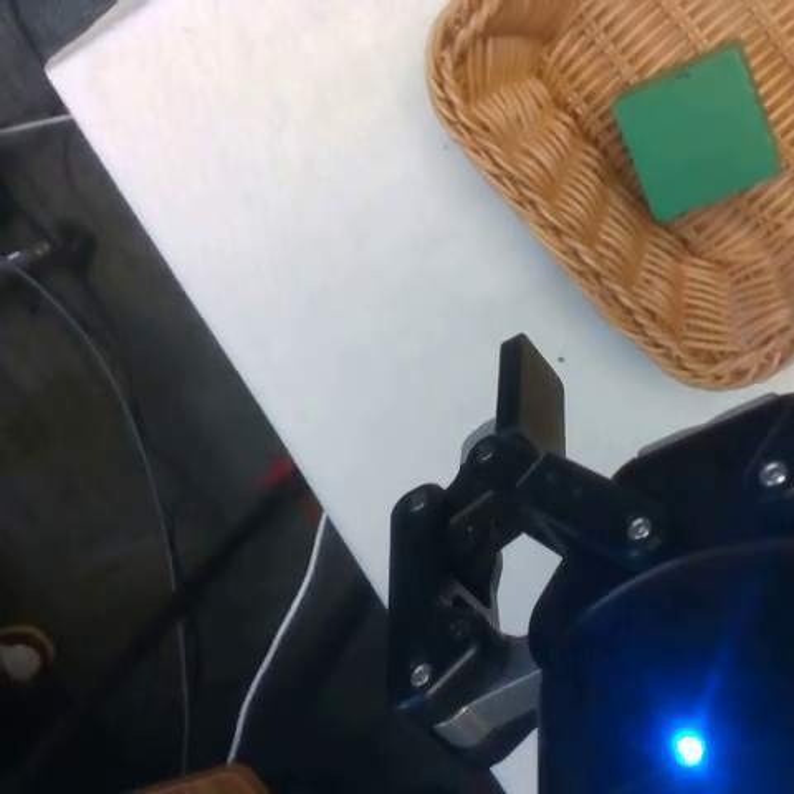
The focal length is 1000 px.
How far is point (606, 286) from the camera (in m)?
0.418
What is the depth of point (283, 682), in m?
1.236
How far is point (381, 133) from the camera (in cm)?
47.1
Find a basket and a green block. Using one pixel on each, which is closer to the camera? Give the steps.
Basket: at (546, 148), depth ≈ 42.2 cm
Green block: at (695, 128), depth ≈ 37.6 cm
Compare the depths: 37.6 < 42.2
Answer: green block
